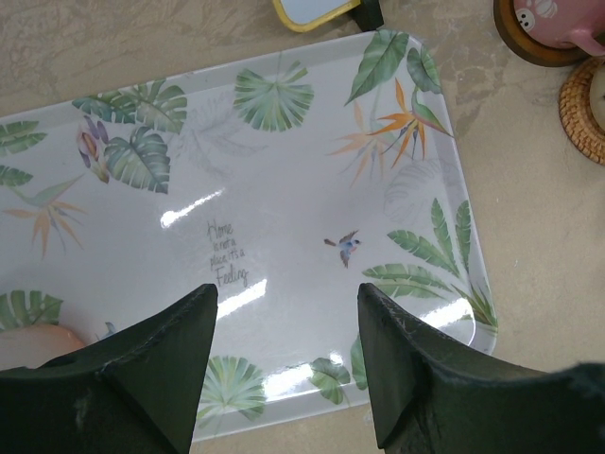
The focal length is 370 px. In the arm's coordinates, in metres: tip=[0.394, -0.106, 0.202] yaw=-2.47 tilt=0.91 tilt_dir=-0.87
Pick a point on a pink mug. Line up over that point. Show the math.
Pink mug: at (561, 24)
Going straight down, the gripper lands at: (303, 273)
Offset right in the picture ≈ 0.207 m
Offset up in the picture ≈ 0.198 m
Picture right, in the arm's axes = (cos(yaw), sin(yaw)) = (cos(-2.47), sin(-2.47)) = (-0.783, -0.622)
Picture up, in the arm's axes = (-sin(yaw), cos(yaw)) = (0.622, -0.783)
Move = offset right × picture right + offset up × picture up = 0.207 × (-0.783, -0.622) + 0.198 × (0.622, -0.783) = (-0.039, -0.284) m
New position = tip + move = (0.394, -0.106) + (-0.039, -0.284) = (0.355, -0.390) m
Distance to move = √((-0.039)² + (-0.284)²) = 0.287 m
Lined up to begin with (within 0.02 m)? 0.287 ≥ 0.02, so no
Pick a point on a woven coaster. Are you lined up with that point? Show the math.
Woven coaster: at (582, 130)
Going straight down, the gripper lands at: (303, 273)
Offset right in the picture ≈ 0.250 m
Offset up in the picture ≈ 0.126 m
Picture right, in the arm's axes = (cos(yaw), sin(yaw)) = (cos(-2.47), sin(-2.47)) = (-0.783, -0.622)
Picture up, in the arm's axes = (-sin(yaw), cos(yaw)) = (0.622, -0.783)
Move = offset right × picture right + offset up × picture up = 0.250 × (-0.783, -0.622) + 0.126 × (0.622, -0.783) = (-0.117, -0.254) m
New position = tip + move = (0.394, -0.106) + (-0.117, -0.254) = (0.277, -0.360) m
Distance to move = √((-0.117)² + (-0.254)²) = 0.280 m
Lined up (within 0.02 m)? 0.280 ≥ 0.02, so no
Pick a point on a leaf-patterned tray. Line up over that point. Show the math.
Leaf-patterned tray: at (286, 179)
Going straight down, the gripper lands at: (303, 273)
Offset right in the picture ≈ -0.014 m
Offset up in the picture ≈ 0.083 m
Picture right, in the arm's axes = (cos(yaw), sin(yaw)) = (cos(-2.47), sin(-2.47)) = (-0.783, -0.622)
Picture up, in the arm's axes = (-sin(yaw), cos(yaw)) = (0.622, -0.783)
Move = offset right × picture right + offset up × picture up = -0.014 × (-0.783, -0.622) + 0.083 × (0.622, -0.783) = (0.063, -0.056) m
New position = tip + move = (0.394, -0.106) + (0.063, -0.056) = (0.457, -0.162) m
Distance to move = √(0.063² + (-0.056)²) = 0.084 m
Lined up to begin with (within 0.02 m)? 0.084 ≥ 0.02, so no
